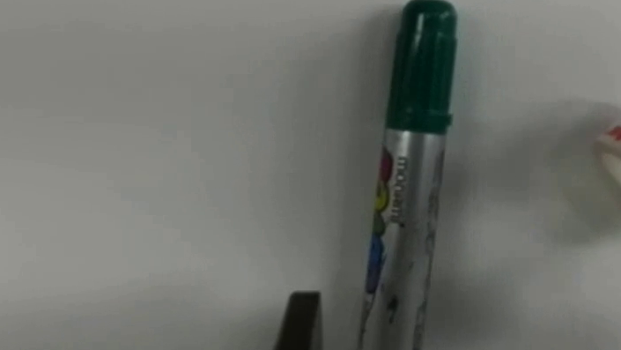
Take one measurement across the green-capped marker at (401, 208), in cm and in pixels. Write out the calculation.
Real size ~ 1.8 cm
Edges: (374, 205), (438, 213)
Size in pixels = sqrt((438 - 374)**2 + (213 - 205)**2) = 64 px
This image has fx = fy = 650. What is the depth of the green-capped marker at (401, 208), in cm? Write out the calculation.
Distance = focal length * real size / size in pixels = 650 * 1.8 / 64 = 18.3 cm
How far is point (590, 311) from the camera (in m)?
0.207
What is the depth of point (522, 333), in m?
0.207
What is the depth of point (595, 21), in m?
0.182
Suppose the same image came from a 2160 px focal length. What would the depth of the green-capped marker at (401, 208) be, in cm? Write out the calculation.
Distance = focal length * real size / size in pixels = 2160 * 1.8 / 64 = 60.8 cm
